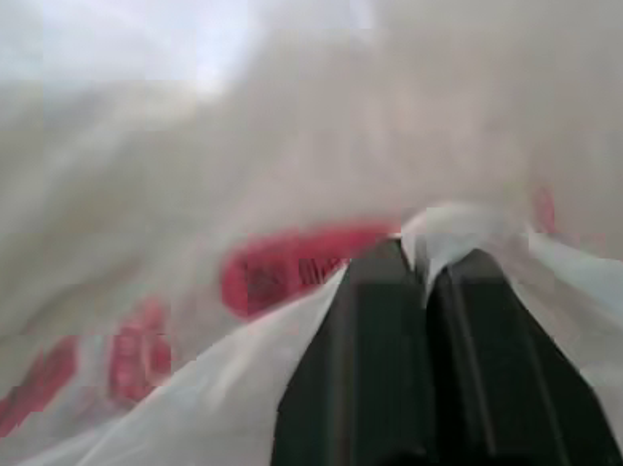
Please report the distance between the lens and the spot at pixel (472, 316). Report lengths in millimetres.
Depth: 70 mm.
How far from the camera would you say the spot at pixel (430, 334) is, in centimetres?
About 7.6 cm from the camera.
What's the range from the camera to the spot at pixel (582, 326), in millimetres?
That's 98 mm.
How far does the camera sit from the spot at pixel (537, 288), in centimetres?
I'd estimate 10.0 cm.
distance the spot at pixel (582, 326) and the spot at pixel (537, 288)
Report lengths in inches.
That's roughly 0.4 in.
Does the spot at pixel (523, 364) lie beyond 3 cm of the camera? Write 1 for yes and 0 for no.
1
